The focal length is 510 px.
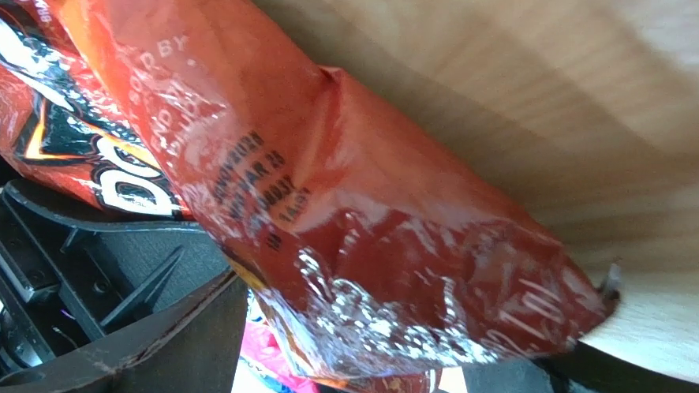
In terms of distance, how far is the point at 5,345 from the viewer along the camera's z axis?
0.233 metres

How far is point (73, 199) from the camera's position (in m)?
0.219

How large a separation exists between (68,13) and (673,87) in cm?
10.7

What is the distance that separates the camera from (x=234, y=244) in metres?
0.100

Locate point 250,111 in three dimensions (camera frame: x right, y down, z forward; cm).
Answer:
(-1.7, -1.5, 9.1)

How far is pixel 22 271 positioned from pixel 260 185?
0.558ft

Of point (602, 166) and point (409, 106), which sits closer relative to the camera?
point (602, 166)

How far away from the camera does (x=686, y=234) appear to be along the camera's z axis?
0.254 feet

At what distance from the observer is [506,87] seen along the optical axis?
0.081m

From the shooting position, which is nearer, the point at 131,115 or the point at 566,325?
the point at 566,325

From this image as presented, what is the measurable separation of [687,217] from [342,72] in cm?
6.1

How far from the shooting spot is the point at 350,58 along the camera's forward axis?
0.104 m

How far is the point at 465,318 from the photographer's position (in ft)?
0.270

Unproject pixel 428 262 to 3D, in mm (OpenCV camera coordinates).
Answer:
(13, 11, 82)

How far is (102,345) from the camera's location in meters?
0.093

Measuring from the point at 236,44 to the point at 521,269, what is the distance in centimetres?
6.3

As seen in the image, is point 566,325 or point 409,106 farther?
point 409,106

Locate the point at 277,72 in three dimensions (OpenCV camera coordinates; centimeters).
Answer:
(-1.3, -2.2, 9.3)

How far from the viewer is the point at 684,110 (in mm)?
63

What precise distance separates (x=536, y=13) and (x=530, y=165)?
0.099ft

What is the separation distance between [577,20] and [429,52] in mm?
27
